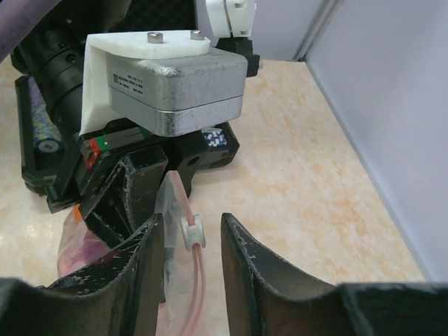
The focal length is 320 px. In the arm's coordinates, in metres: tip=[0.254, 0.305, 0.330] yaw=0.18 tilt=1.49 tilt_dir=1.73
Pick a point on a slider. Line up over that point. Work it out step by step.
Slider: pixel (193, 231)
Where the gripper would land: (187, 233)
Gap right in the image ≈ 0.003 m
Gap up in the image ≈ 0.001 m
Image right, in the arm's axes = (cos(yaw), sin(yaw)) = (cos(0.18), sin(0.18)) = (0.984, 0.179)
Image up, in the arm's axes = (-sin(yaw), cos(yaw)) = (-0.179, 0.984)
Move = gap right × image right + gap up × image up = 0.003 × (0.984, 0.179) + 0.001 × (-0.179, 0.984) = (0.003, 0.002) m
Target = tip + move = (0.254, 0.305) + (0.003, 0.002) = (0.257, 0.307) m
Length of the move = √(0.003² + 0.002²) = 0.004 m
Lined up already (within 0.02 m)? 0.004 < 0.02, so yes
